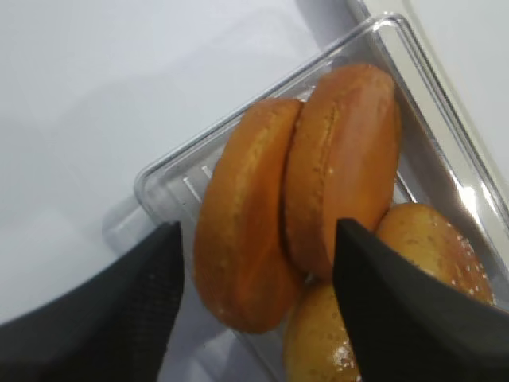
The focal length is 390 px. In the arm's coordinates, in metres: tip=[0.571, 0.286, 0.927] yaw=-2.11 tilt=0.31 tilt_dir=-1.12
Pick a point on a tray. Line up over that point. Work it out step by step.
Tray: at (442, 174)
Spot straight below the gripper: (254, 255)
Gap right in the image: about 0.111 m
Gap up in the image: about 0.017 m
Image right, in the arm's axes = (cos(yaw), sin(yaw)) = (cos(-2.11), sin(-2.11)) = (-0.513, -0.858)
Image up, in the arm's axes = (-sin(yaw), cos(yaw)) = (0.858, -0.513)
Move = gap right * image right + gap up * image up = 0.111 * (-0.513, -0.858) + 0.017 * (0.858, -0.513) = (-0.042, -0.104) m
Target = tip + move = (0.571, 0.286) + (-0.042, -0.104) = (0.529, 0.182) m
Distance to move = sqrt((-0.042)^2 + (-0.104)^2) = 0.112 m
Lined up before the move (within 0.02 m)? 0.112 >= 0.02, so no
